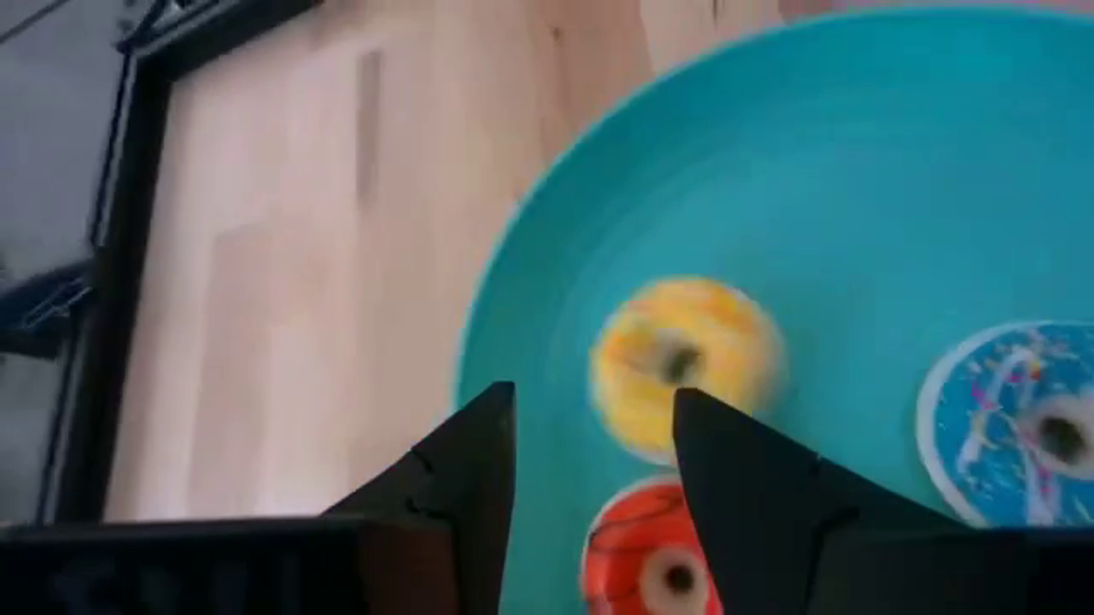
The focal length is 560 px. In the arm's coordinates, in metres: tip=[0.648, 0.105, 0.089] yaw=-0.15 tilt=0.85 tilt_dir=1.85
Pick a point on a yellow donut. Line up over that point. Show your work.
Yellow donut: at (684, 363)
Where the gripper would land: (660, 443)
Error right in the picture ≈ 0.008 m
Error up in the picture ≈ 0.020 m
Picture right, in the arm's axes = (cos(yaw), sin(yaw)) = (cos(-0.15), sin(-0.15)) = (0.989, -0.149)
Picture up, in the arm's axes = (-sin(yaw), cos(yaw)) = (0.149, 0.989)
Move = error right · picture right + error up · picture up = 0.008 · (0.989, -0.149) + 0.020 · (0.149, 0.989) = (0.011, 0.019) m
Goal = tip + move = (0.648, 0.105) + (0.011, 0.019) = (0.659, 0.124) m
Length of the move = √(0.011² + 0.019²) = 0.022 m
Lined up to begin with (within 0.02 m)? 0.022 ≥ 0.02, so no
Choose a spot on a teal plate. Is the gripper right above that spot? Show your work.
Teal plate: at (564, 257)
Where the gripper would land: (660, 443)
Error right in the picture ≈ -0.026 m
Error up in the picture ≈ 0.061 m
Picture right, in the arm's axes = (cos(yaw), sin(yaw)) = (cos(-0.15), sin(-0.15)) = (0.989, -0.149)
Picture up, in the arm's axes = (-sin(yaw), cos(yaw)) = (0.149, 0.989)
Move = error right · picture right + error up · picture up = -0.026 · (0.989, -0.149) + 0.061 · (0.149, 0.989) = (-0.017, 0.064) m
Goal = tip + move = (0.648, 0.105) + (-0.017, 0.064) = (0.631, 0.169) m
Length of the move = √((-0.017)² + 0.064²) = 0.066 m
Lined up (within 0.02 m)? 0.066 ≥ 0.02, so no
